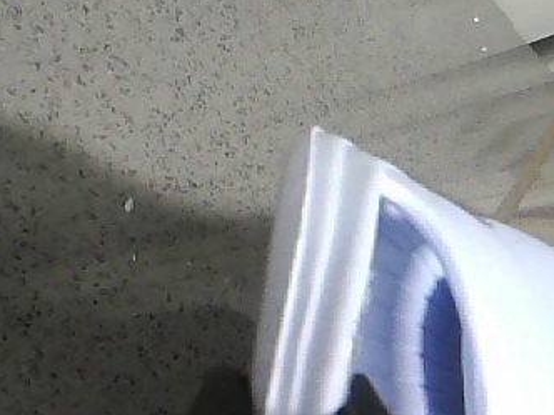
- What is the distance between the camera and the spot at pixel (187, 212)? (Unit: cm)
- Estimated at 31.1 cm.
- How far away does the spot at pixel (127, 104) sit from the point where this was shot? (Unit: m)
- Its depth is about 0.294 m.
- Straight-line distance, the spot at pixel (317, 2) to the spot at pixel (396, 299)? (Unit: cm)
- About 29.1 cm apart.
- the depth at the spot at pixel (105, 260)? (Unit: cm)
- 26.8 cm from the camera.
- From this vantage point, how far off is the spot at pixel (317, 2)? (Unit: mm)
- Its depth is about 452 mm.
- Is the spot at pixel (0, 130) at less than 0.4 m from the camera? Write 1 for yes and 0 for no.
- 1
